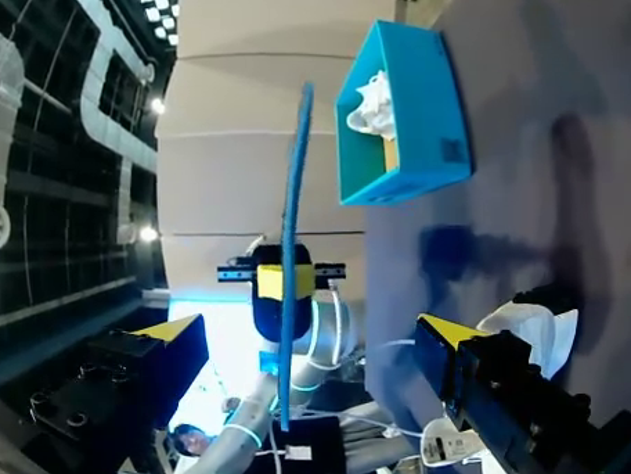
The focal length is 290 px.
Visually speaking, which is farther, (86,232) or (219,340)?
(86,232)

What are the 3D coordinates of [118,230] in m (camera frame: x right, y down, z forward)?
(-3.844, -0.046, 4.759)

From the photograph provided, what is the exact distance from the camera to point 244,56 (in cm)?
191.0

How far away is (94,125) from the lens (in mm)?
3589

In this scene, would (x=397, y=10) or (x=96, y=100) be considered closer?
(x=397, y=10)

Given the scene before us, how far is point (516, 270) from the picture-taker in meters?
0.336

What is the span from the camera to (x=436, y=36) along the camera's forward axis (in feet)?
1.419

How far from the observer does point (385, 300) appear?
83.5 centimetres

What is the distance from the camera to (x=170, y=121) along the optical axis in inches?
66.12

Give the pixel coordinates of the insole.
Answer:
(295, 207)

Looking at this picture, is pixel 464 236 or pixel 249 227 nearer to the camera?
pixel 464 236

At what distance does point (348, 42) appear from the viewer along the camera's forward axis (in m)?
1.958

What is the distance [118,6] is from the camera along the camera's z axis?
288.3 centimetres

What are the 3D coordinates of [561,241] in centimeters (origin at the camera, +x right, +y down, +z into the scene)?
(29.3, 1.3, 25.6)

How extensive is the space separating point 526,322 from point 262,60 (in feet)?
7.562

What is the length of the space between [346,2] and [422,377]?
2.464 metres

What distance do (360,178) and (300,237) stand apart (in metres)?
1.275

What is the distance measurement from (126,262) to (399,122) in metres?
6.209
